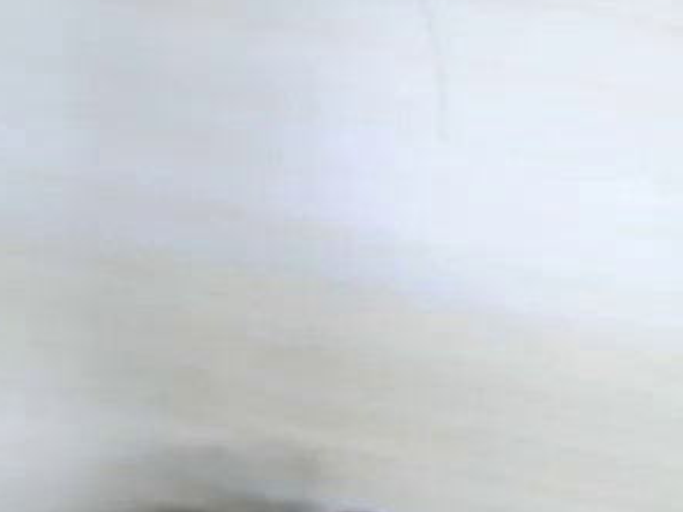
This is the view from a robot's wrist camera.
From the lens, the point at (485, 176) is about 12 cm away.
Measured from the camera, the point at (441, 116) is 12 cm away.
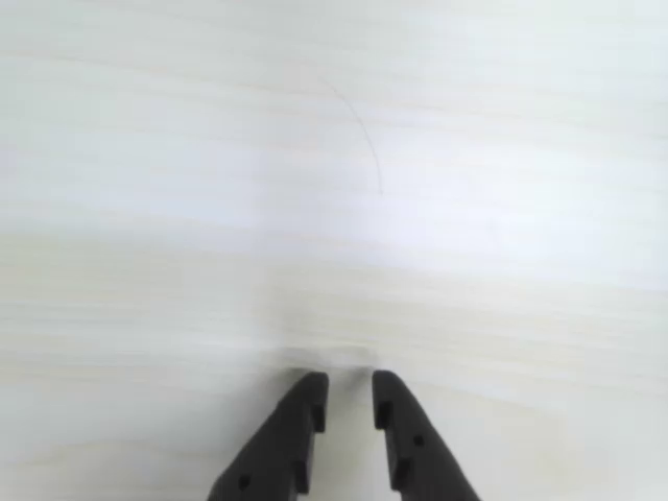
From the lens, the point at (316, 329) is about 12 cm away.
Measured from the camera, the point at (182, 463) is 12 cm away.
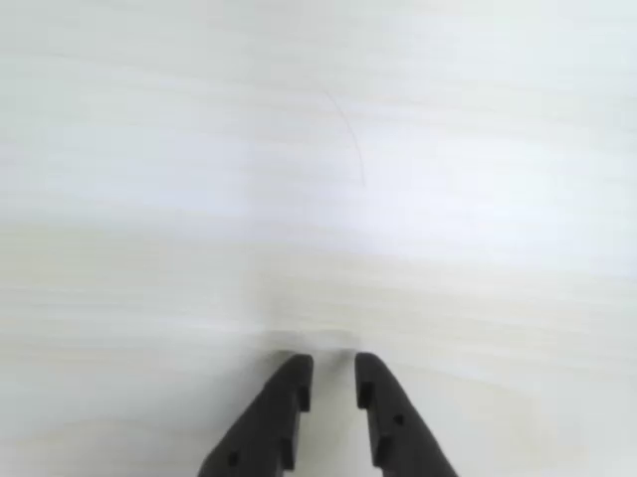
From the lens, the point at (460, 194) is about 12 cm away.
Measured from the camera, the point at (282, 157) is 11 cm away.
